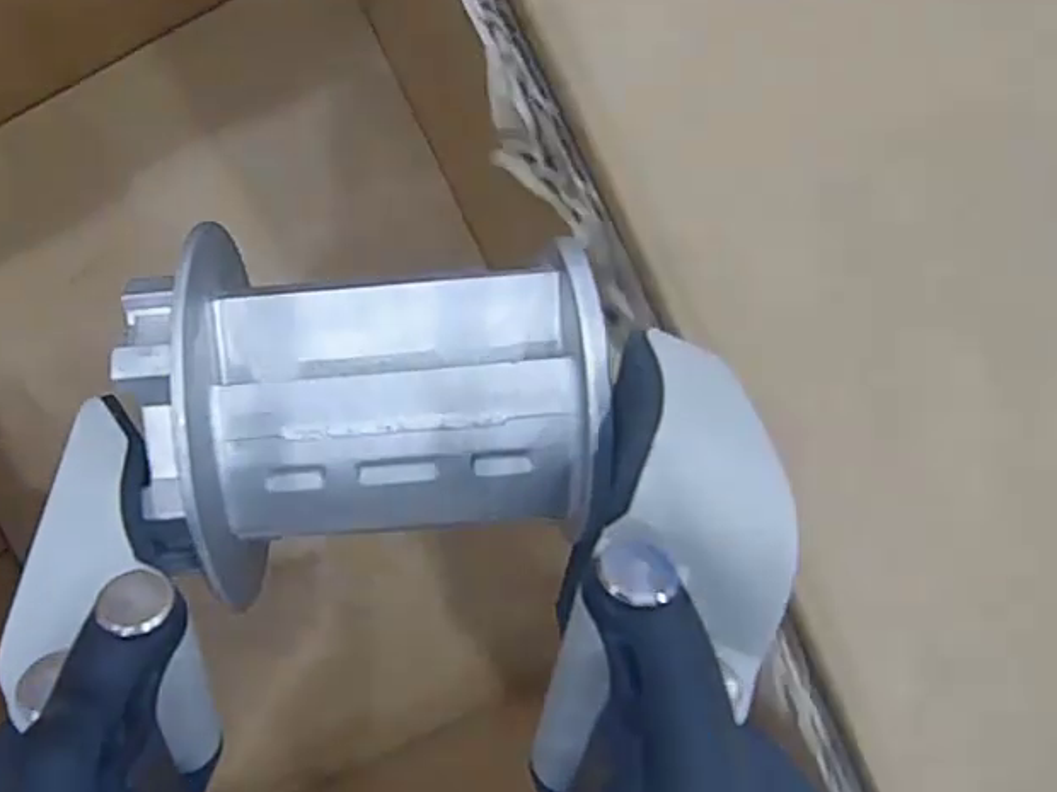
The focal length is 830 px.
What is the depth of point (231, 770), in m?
0.328
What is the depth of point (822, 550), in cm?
16.4
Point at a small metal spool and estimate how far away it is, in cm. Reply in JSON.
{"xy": [384, 433], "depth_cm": 10.5}
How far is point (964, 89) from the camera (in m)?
0.147
